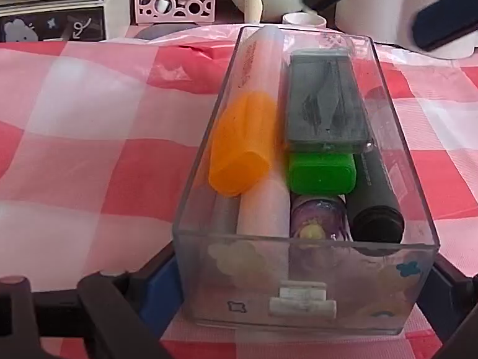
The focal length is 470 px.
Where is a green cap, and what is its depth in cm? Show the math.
Position in the image: (320, 172)
Endpoints: (286, 174), (356, 174)
Size in the image = 356 - 286 = 70 px
Real size ≈ 2.3 cm
Distance = focal length × real size / size in the image = 470 × 2.3 / 70 = 15.4 cm
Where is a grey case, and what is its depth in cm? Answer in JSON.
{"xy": [326, 104], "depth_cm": 18.2}
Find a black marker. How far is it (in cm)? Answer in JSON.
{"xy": [379, 203], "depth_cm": 14.5}
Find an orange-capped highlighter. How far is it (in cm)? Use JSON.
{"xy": [245, 147], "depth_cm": 14.7}
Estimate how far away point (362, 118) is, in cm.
17.4
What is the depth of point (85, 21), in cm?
25.3
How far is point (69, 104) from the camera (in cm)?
22.0
